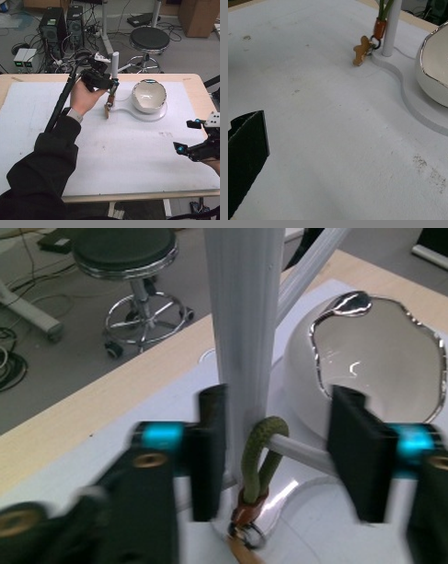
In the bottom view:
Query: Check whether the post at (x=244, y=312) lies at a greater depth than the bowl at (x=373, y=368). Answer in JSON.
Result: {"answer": false}
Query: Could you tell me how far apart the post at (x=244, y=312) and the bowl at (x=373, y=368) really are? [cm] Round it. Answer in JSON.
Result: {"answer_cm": 25}
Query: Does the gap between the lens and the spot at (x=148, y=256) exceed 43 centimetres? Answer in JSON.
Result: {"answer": true}
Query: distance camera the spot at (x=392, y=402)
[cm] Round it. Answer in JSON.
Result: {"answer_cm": 27}
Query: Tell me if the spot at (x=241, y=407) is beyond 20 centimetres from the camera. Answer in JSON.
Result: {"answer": false}
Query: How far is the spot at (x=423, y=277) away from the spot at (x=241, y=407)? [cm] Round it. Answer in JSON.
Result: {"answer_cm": 196}
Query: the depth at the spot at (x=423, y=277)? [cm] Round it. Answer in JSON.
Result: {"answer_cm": 159}
